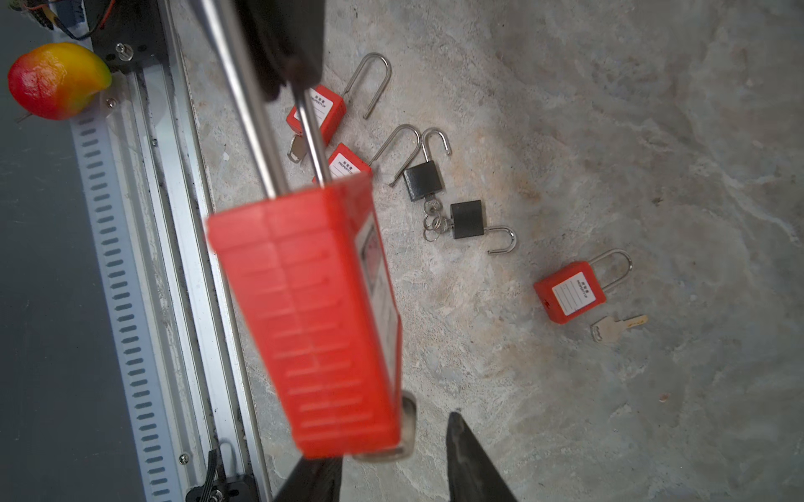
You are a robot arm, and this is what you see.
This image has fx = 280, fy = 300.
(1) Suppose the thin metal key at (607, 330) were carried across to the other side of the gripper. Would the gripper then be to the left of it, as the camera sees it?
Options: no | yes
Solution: no
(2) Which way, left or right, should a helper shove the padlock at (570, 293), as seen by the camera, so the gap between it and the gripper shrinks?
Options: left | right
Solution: left
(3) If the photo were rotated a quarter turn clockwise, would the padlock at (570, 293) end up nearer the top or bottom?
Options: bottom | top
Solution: bottom
